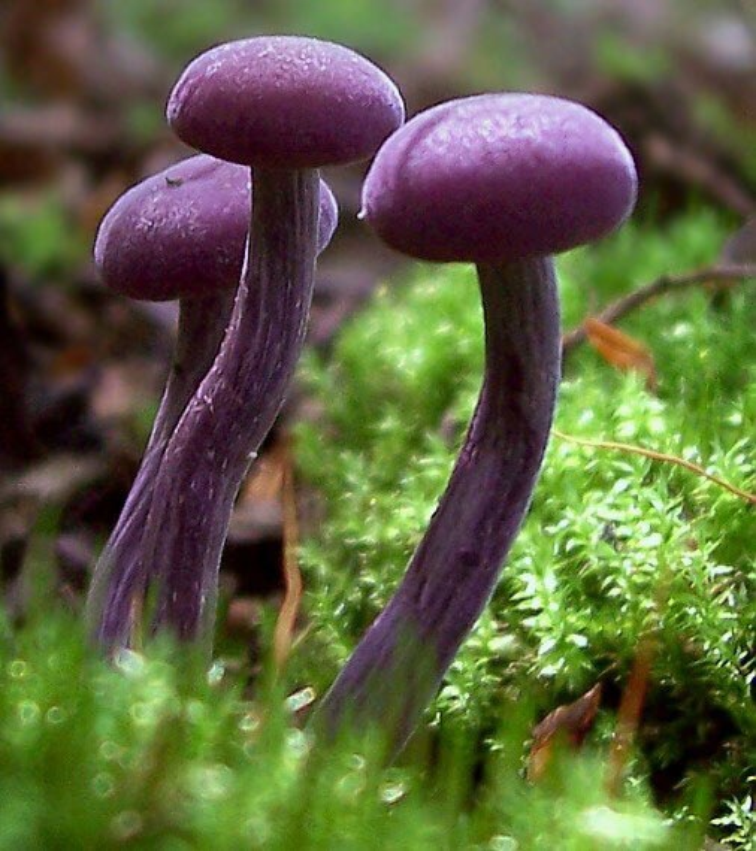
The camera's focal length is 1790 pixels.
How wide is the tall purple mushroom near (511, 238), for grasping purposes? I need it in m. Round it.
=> Roughly 0.02 m.
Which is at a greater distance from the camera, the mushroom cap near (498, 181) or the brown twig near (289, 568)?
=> Looks like the brown twig.
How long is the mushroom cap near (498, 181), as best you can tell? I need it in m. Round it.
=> Maybe 0.02 m.
